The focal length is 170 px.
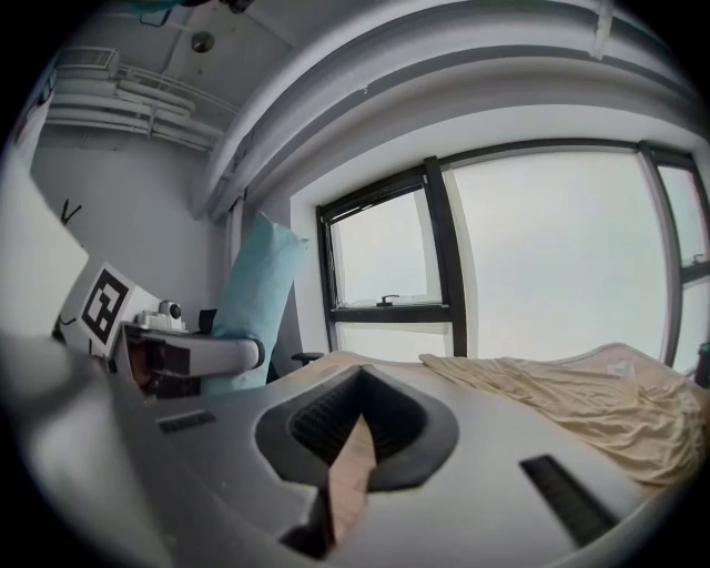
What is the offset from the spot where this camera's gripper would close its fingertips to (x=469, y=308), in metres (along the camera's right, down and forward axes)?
(0.609, 0.097, 0.702)

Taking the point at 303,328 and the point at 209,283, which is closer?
the point at 303,328

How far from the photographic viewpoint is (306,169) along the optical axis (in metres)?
1.02

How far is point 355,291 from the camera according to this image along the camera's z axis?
1261 millimetres

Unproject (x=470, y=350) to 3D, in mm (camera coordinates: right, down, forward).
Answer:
(614, 377, 782)

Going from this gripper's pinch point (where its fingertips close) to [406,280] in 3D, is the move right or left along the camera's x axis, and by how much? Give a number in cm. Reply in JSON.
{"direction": "right", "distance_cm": 31.2}

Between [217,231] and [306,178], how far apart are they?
4.450 ft

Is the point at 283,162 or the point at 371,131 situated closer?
the point at 371,131

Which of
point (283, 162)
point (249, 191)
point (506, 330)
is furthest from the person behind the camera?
point (249, 191)

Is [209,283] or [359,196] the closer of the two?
[359,196]

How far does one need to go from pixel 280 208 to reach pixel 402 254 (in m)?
0.99

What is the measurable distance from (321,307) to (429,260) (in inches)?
32.87

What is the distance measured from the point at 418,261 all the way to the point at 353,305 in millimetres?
576

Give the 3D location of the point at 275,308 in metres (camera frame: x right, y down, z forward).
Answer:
(-0.074, 0.025, 0.140)

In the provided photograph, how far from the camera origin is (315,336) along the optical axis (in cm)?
115.7

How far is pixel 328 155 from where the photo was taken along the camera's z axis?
0.90 m

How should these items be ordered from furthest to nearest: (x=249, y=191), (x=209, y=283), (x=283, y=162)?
1. (x=209, y=283)
2. (x=249, y=191)
3. (x=283, y=162)

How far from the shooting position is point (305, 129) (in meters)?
0.84

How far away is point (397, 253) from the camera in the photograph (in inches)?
42.25

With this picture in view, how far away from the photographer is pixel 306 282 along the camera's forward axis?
1.16m

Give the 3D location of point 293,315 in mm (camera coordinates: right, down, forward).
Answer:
(-444, 232, 1081)

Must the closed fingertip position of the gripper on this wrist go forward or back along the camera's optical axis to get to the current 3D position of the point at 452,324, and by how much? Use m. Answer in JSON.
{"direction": "forward", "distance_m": 0.710}

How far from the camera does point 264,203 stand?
4.416 feet

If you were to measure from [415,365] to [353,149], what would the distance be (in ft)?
3.75

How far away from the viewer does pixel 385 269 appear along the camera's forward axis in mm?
1125

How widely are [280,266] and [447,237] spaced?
885 mm

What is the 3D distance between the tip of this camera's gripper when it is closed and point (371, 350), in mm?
1176
